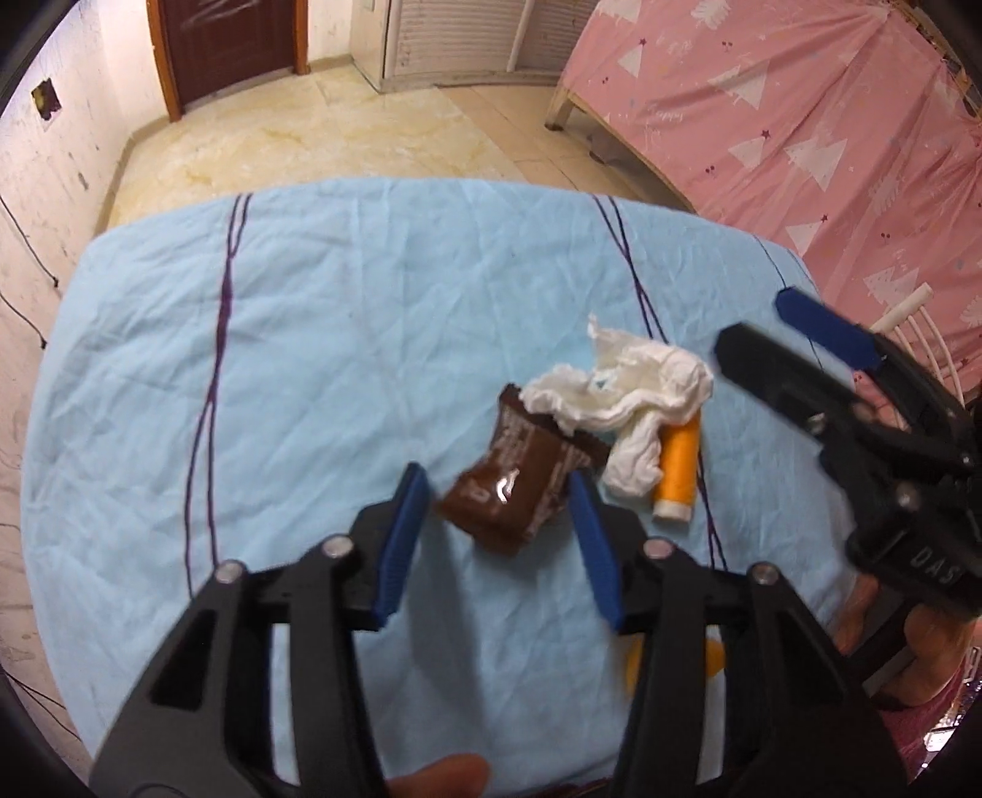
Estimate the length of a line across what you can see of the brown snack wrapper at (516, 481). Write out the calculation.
Actual size ≈ 4.9 cm
Opposite edges: (478, 542), (555, 423)
Apparent size = √((555 - 478)² + (542 - 423)²) = 142 px
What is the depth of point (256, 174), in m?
1.10
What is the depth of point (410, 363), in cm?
14.3
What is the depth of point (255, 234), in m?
0.15
